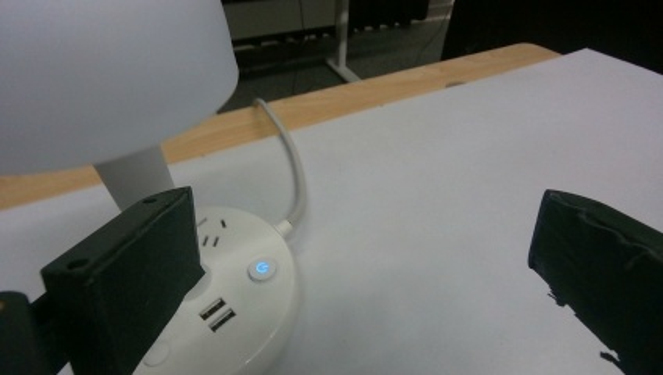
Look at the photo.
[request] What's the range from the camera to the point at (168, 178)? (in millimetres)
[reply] 129 millimetres
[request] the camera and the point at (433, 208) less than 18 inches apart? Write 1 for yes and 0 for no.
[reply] 1
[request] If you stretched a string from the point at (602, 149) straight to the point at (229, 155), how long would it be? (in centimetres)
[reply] 36.6 centimetres
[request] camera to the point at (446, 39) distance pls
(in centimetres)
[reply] 141.3 centimetres
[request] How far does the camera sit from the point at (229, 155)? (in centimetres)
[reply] 31.1 centimetres
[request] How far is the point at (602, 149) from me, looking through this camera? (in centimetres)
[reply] 33.7 centimetres
